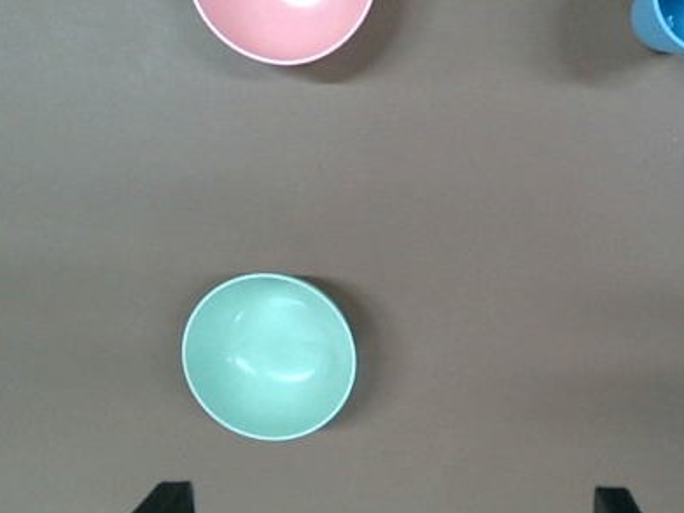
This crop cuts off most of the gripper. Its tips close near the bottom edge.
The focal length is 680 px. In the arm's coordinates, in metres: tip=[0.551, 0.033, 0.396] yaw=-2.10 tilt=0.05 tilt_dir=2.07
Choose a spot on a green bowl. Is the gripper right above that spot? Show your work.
Green bowl: pixel (268, 352)
Spot straight below the gripper: (439, 251)
Gap right in the picture ≈ -0.144 m
Gap up in the picture ≈ -0.084 m
Picture right, in the arm's axes = (cos(yaw), sin(yaw)) = (cos(-2.10), sin(-2.10)) = (-0.505, -0.863)
Picture up, in the arm's axes = (-sin(yaw), cos(yaw)) = (0.863, -0.505)
Move = gap right × picture right + gap up × picture up = -0.144 × (-0.505, -0.863) + (-0.084) × (0.863, -0.505) = (0.000, 0.167) m
Target = tip + move = (0.551, 0.033) + (0.000, 0.167) = (0.551, 0.200) m
Distance to move = √(0.000² + 0.167²) = 0.167 m
Lined up (within 0.02 m)? 0.167 ≥ 0.02, so no
